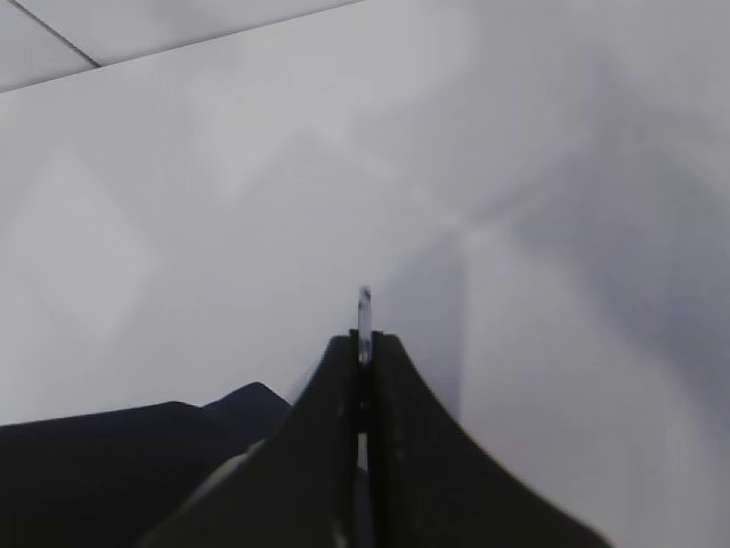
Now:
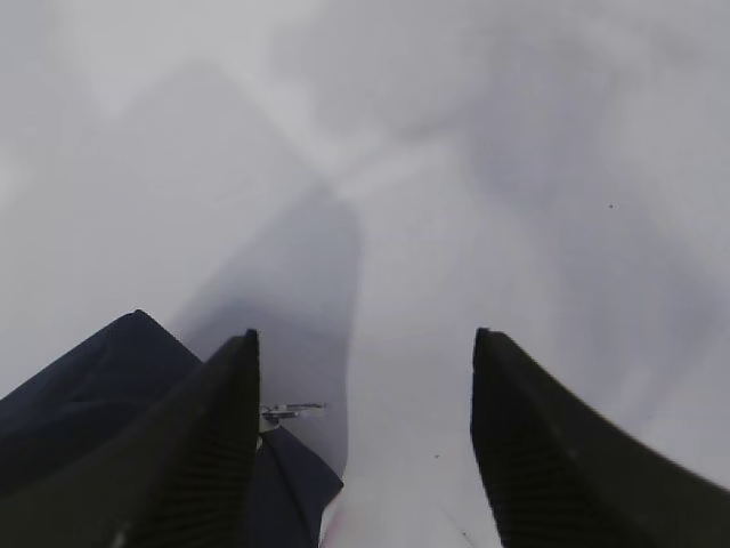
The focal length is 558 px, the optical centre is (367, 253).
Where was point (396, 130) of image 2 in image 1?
[497, 207]
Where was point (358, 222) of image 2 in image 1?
[462, 298]
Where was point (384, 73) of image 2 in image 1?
[483, 154]
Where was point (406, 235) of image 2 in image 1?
[513, 311]
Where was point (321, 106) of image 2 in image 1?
[421, 188]
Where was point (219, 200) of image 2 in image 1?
[325, 280]
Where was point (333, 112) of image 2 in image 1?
[433, 193]
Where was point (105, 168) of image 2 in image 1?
[223, 255]
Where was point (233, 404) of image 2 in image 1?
on the gripper
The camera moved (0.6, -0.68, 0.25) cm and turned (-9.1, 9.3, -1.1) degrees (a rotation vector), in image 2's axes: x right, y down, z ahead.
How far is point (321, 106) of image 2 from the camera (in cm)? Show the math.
Same point in image 1: (421, 188)
Lens distortion: small
Corrected for the turn = (421, 188) rotated by (9.1, -9.3, 1.1) degrees = (332, 96)
Disparity in x = 332 - 321 = 11 px
Pixels from centre = 332 - 367 = -35 px
Depth = (focal length · move right - pixels from centre · move ahead) / disparity = (558 · 0.6 - (-35) · 0.25) / 11 = (334.8 - (-8.75)) / 11 = 343.55 / 11 = 31.2 cm
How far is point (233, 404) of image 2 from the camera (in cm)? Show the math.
Same point in image 1: it moves with the camera, so can't triangulate
Depth by eye ≈ 10.0 cm
